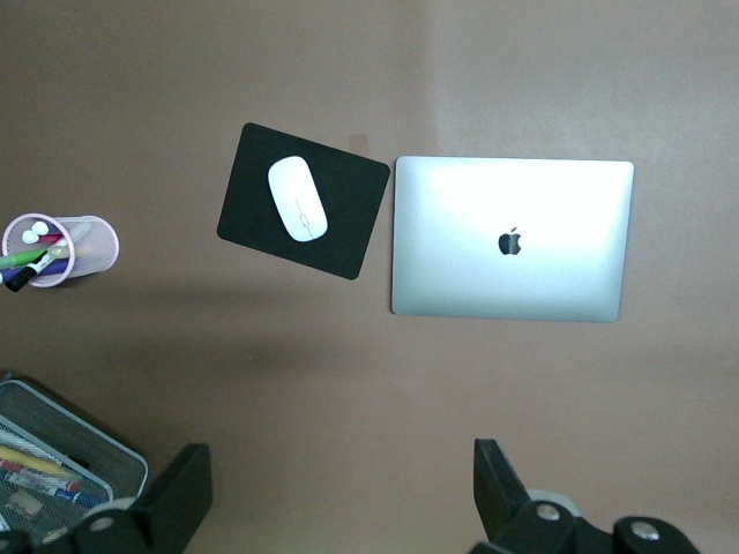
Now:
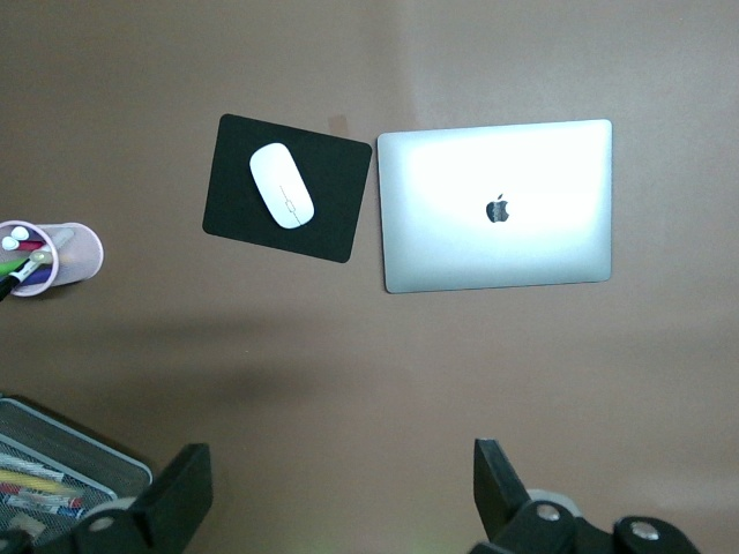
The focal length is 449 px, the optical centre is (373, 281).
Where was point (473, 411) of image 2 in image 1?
[467, 437]
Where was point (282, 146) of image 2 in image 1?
[301, 159]
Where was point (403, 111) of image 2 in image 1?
[425, 135]
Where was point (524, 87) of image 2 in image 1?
[549, 121]
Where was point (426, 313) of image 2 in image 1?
[429, 337]
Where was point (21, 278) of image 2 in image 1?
[38, 270]
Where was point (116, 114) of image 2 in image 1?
[141, 114]
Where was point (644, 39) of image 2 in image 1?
[676, 84]
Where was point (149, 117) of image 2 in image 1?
[174, 119]
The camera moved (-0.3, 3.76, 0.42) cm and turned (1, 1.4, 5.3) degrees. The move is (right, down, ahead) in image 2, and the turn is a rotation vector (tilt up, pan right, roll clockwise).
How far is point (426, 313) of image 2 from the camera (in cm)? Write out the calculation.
Match in image 1: (429, 337)
Lens distortion: small
With the camera's turn undone = (429, 337) rotated by (-1, -1.4, -5.3) degrees = (423, 340)
Parallax in y = 340 - 313 = 27 px
Pixels from centre = 340 - 281 = 59 px
Depth = (focal length · move down - pixels from centre · move ahead) / parallax = (449 · 3.76 - 59 · 0.42) / 27 = (1688.24 - 24.78) / 27 = 1663.46 / 27 = 61.6 cm
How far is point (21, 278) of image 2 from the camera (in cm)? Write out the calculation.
Match in image 1: (38, 270)
Lens distortion: small
With the camera's turn undone = (38, 270) rotated by (-1, -1.4, -5.3) degrees = (21, 310)
Parallax in y = 310 - 278 = 32 px
Pixels from centre = 310 - 281 = 29 px
Depth = (focal length · move down - pixels from centre · move ahead) / parallax = (449 · 3.76 - 29 · 0.42) / 32 = (1688.24 - 12.18) / 32 = 1676.06 / 32 = 52.4 cm
